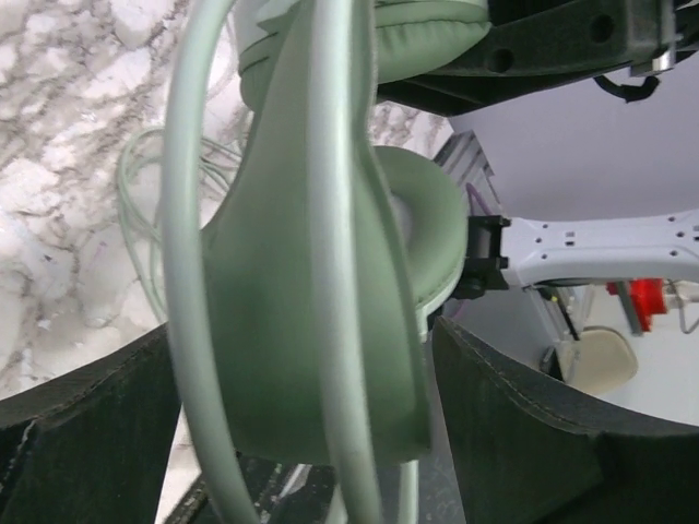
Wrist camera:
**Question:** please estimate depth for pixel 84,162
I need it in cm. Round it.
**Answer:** Pixel 84,162 sits about 35 cm away.

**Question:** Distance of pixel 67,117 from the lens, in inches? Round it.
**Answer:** Estimated at 14 in.

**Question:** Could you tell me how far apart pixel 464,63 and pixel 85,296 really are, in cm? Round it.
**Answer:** Best guess: 31 cm.

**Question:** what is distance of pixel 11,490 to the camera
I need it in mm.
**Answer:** About 61 mm from the camera.

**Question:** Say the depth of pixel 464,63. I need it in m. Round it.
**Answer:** The camera is 0.17 m from pixel 464,63.

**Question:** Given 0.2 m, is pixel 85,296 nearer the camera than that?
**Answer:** no

